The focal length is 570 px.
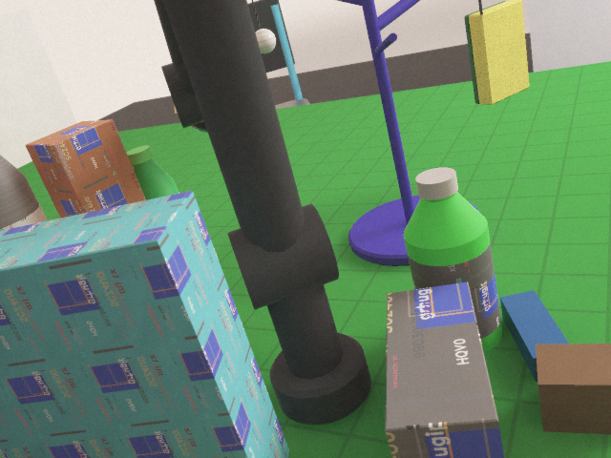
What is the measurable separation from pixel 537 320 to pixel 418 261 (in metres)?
0.105

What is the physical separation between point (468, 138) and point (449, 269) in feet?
1.736

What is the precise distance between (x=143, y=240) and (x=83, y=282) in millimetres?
44

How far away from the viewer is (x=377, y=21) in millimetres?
573

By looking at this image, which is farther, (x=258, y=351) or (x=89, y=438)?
(x=258, y=351)

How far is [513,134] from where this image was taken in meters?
0.876

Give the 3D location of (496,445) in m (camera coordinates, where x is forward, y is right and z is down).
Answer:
(0.315, 0.105, 0.119)

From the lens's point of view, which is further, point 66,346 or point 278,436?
point 278,436

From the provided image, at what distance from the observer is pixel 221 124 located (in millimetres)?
341

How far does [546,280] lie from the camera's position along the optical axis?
52.9 centimetres

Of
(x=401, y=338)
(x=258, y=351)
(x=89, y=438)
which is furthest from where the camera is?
(x=258, y=351)

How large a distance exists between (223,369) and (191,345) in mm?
33

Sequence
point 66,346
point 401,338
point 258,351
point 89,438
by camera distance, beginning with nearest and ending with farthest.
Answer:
1. point 66,346
2. point 89,438
3. point 401,338
4. point 258,351

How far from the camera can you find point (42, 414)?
0.345 meters

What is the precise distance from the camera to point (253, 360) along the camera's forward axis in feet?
1.258

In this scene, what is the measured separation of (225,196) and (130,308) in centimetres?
66.8

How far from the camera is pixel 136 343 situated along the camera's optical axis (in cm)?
31.1

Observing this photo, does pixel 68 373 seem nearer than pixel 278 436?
Yes

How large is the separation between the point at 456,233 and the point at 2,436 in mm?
333

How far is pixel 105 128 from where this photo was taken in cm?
62.5

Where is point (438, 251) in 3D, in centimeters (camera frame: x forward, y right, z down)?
(42.5, 9.9, 1.7)

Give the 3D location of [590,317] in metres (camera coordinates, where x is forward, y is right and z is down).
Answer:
(0.470, 0.234, 0.072)

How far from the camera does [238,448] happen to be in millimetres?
340
